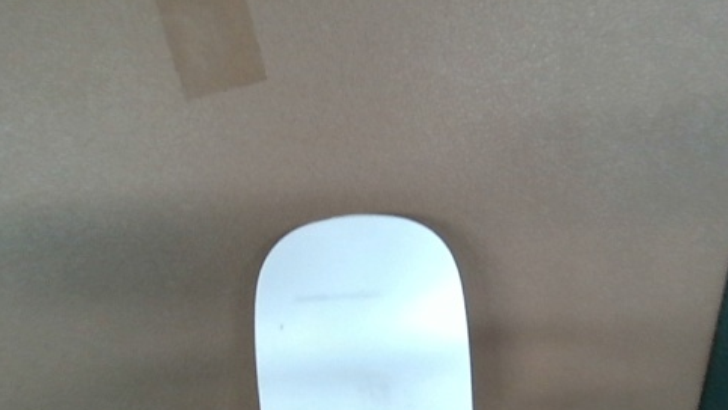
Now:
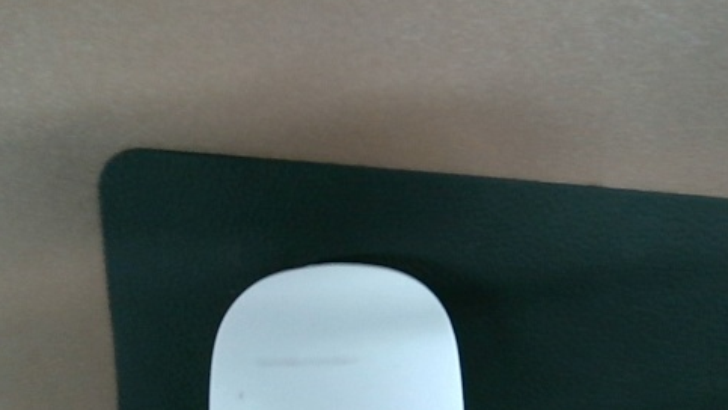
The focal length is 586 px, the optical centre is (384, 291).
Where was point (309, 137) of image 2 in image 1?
out of view
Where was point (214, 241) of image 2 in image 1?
out of view
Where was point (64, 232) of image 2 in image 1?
[688, 303]
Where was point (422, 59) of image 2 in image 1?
out of view
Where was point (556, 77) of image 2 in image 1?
out of view
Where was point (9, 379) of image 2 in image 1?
out of view
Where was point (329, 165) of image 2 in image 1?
out of view
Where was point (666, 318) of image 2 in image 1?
out of view
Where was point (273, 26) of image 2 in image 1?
out of view
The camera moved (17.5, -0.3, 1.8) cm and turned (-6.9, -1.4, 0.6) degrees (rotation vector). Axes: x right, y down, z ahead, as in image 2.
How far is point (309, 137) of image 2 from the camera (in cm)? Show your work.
Same point in image 1: out of view, so can't triangulate
Depth by eye: about 13.9 cm
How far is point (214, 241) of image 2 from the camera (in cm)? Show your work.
Same point in image 1: out of view, so can't triangulate
Depth by eye: about 14.9 cm
